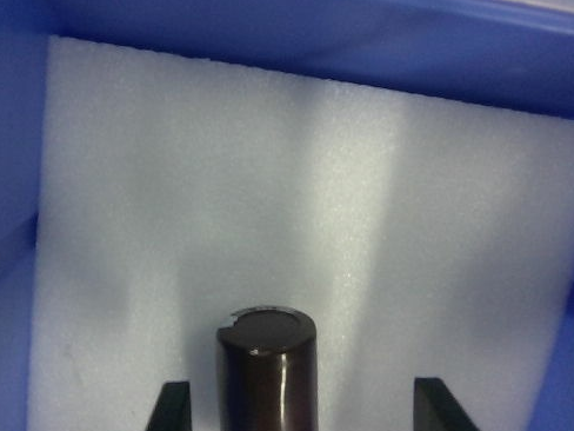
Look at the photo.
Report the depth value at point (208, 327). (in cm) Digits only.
18.5
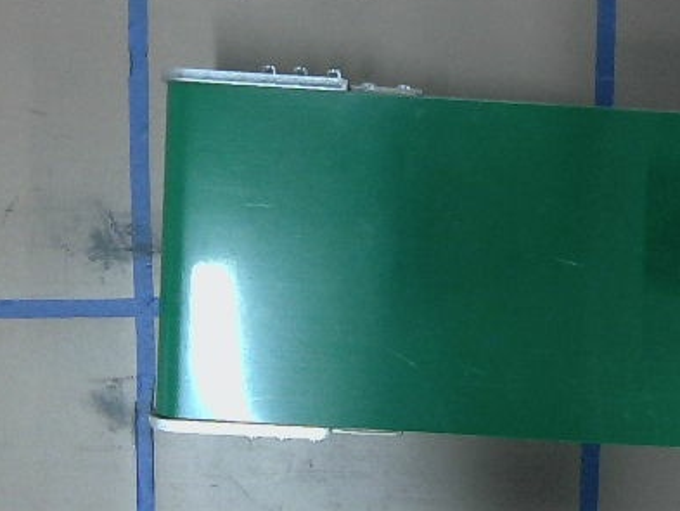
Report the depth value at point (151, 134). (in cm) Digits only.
42.8
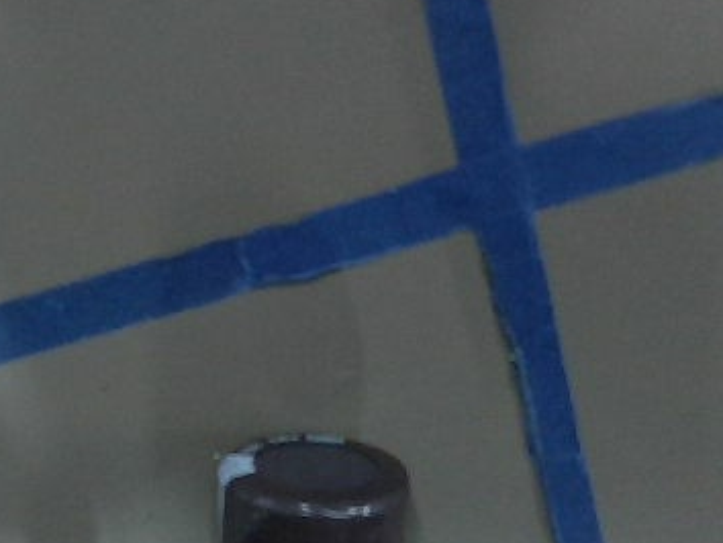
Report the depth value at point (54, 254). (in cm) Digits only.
14.9
